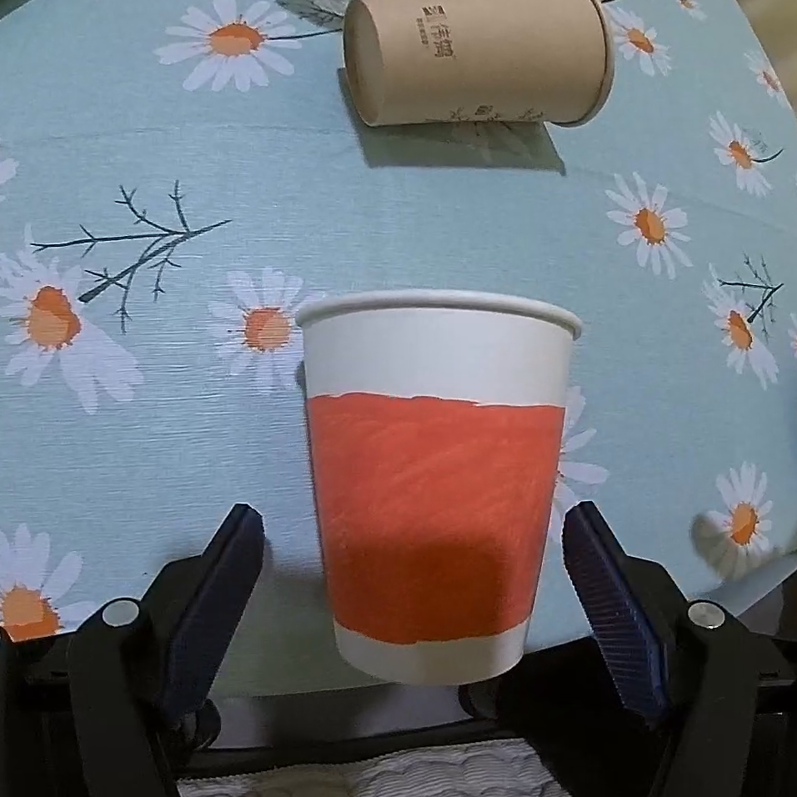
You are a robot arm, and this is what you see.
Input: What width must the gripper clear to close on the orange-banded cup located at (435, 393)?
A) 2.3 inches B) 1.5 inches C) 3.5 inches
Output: A)
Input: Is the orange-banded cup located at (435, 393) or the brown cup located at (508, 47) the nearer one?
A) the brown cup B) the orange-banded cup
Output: B)
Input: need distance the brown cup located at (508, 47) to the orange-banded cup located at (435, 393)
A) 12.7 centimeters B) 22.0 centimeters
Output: A)
